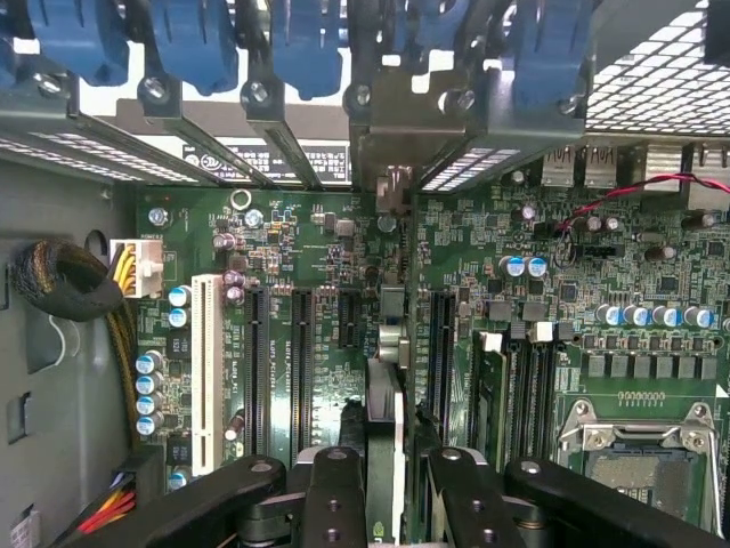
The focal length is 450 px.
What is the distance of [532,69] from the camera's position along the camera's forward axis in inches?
3.06

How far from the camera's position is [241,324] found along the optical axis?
0.654ft

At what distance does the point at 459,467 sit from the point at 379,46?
0.295 feet

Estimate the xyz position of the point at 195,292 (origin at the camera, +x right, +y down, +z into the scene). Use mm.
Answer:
(-70, 6, 187)

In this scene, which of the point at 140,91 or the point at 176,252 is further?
the point at 176,252

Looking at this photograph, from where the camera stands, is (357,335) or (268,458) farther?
(357,335)

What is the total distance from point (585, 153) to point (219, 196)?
155mm

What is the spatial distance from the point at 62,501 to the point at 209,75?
0.547 feet

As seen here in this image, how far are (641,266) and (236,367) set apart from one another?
0.618 feet

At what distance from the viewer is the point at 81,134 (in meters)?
0.100

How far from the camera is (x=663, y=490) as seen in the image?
8.17 inches

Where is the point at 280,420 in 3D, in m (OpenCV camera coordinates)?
(-0.038, 0.064, 0.202)

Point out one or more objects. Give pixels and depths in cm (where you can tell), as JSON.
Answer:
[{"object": "gpu", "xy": [388, 400]}, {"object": "motherboard", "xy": [308, 228], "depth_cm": 19.8}]

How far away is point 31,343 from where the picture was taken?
146 millimetres

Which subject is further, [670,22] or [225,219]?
[225,219]

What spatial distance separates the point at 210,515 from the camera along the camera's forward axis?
0.274 feet

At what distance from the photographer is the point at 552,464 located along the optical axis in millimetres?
103

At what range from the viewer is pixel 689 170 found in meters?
0.171
